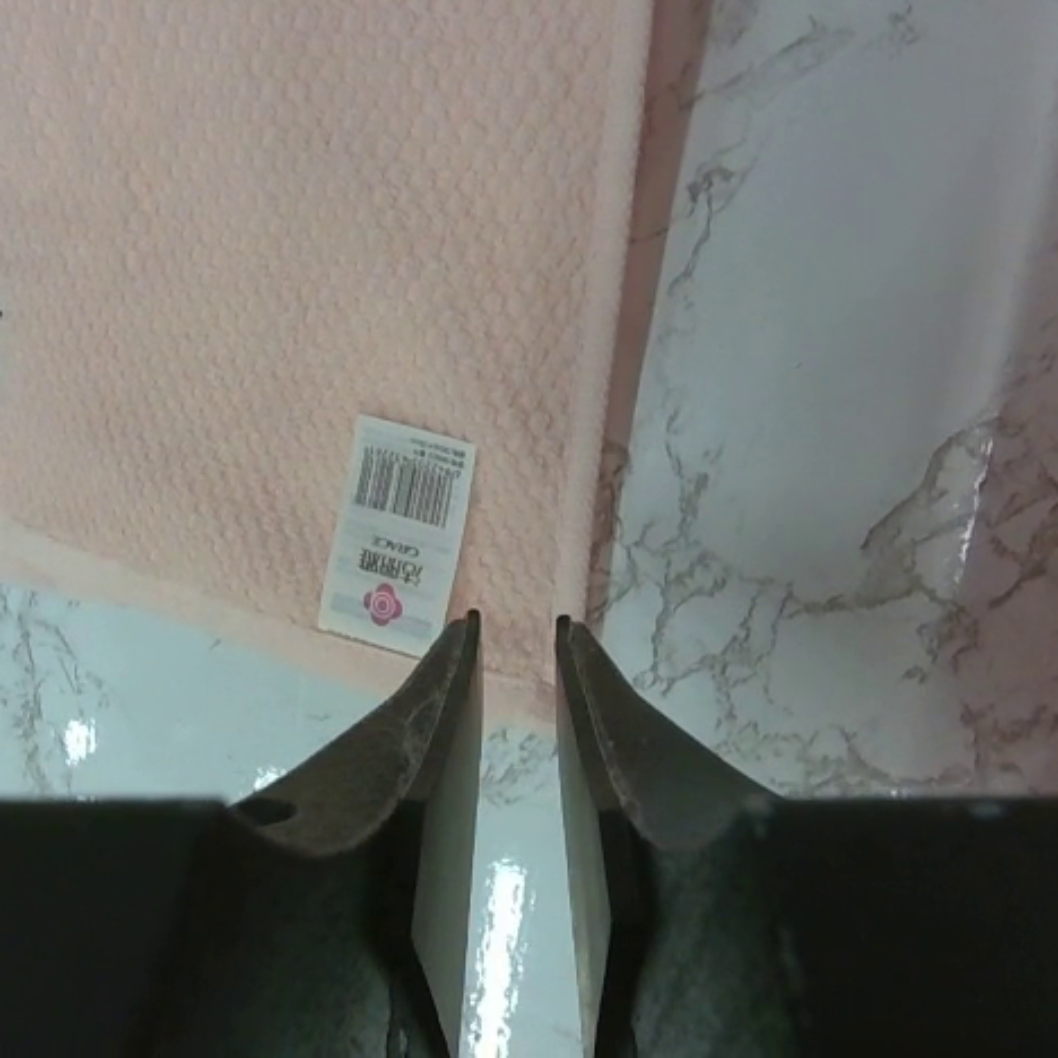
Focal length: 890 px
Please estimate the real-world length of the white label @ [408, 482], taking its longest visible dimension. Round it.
5 cm end to end.
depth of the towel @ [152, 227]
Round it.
21 cm, roughly.
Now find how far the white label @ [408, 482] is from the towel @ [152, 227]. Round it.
Roughly 9 cm in a straight line.
